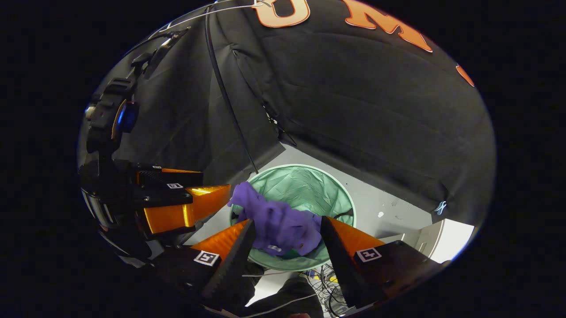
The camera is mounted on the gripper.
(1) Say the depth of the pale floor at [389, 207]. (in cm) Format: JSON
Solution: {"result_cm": 77.1}
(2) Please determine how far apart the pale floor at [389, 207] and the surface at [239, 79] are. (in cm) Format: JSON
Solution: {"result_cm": 143.6}
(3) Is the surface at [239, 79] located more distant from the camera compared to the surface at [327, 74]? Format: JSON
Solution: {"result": true}
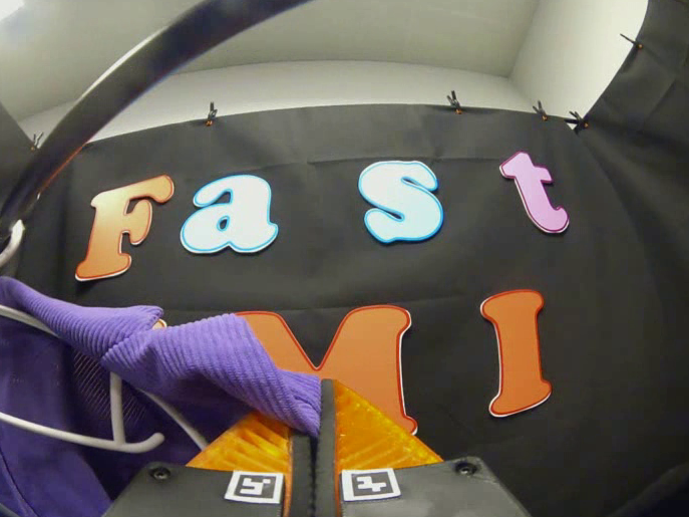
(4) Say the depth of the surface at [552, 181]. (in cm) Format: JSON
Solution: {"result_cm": 64.1}
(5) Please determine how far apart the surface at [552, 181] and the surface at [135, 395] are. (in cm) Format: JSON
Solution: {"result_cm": 85.3}
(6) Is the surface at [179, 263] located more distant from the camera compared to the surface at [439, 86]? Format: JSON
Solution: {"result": false}
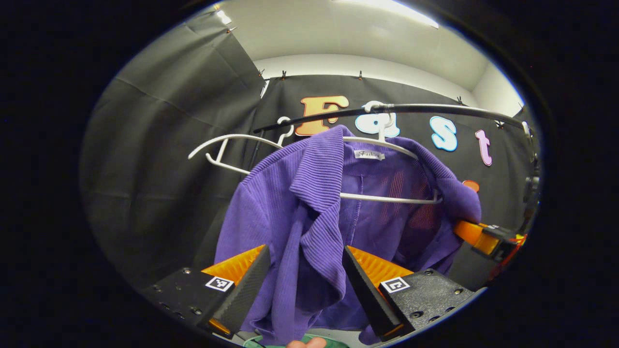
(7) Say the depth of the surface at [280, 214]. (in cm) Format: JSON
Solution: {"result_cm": 17.6}
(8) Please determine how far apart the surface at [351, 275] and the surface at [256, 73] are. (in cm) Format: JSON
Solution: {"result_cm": 119.4}
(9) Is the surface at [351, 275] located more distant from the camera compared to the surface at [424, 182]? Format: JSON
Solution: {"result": false}
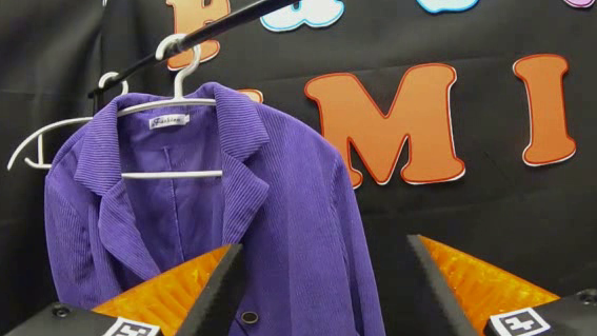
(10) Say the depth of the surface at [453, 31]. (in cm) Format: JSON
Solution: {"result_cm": 71.0}
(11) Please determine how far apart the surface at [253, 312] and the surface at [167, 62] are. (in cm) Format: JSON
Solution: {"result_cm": 86.5}
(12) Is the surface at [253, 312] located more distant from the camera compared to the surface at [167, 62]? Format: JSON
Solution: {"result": false}
